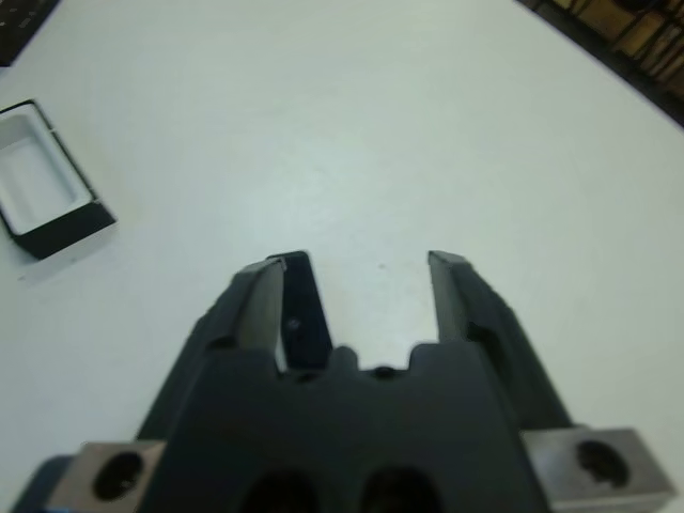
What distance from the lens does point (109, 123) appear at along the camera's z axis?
0.228 m

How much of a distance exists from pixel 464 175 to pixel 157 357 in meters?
0.250

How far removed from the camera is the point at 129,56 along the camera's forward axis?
0.261 meters

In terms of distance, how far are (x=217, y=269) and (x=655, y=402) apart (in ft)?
0.966

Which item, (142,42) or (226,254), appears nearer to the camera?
(226,254)

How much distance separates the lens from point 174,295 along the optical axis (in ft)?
0.603

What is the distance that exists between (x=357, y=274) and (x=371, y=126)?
0.140 m

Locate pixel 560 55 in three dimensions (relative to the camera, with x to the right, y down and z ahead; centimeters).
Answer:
(24.1, -25.5, 36.2)

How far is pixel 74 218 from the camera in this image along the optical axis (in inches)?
7.00

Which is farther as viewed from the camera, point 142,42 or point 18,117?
point 142,42

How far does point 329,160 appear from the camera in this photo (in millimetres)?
246

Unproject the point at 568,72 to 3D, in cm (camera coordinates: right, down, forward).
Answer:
(24.1, -22.7, 35.0)

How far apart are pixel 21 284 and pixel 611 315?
1.231 ft

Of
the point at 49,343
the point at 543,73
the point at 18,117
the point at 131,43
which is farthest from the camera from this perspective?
the point at 543,73

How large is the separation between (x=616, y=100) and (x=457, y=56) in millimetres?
184

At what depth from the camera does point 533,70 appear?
340mm

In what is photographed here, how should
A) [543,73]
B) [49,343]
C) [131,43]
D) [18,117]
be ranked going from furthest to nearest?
[543,73] > [131,43] > [18,117] > [49,343]

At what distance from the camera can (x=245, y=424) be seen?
5.0 cm

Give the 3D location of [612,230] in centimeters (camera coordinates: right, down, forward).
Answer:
(21.6, -3.7, 26.2)

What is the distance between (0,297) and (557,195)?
388 mm

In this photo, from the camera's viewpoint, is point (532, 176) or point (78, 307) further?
point (532, 176)

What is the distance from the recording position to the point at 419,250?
22.4 cm

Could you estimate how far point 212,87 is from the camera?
260mm
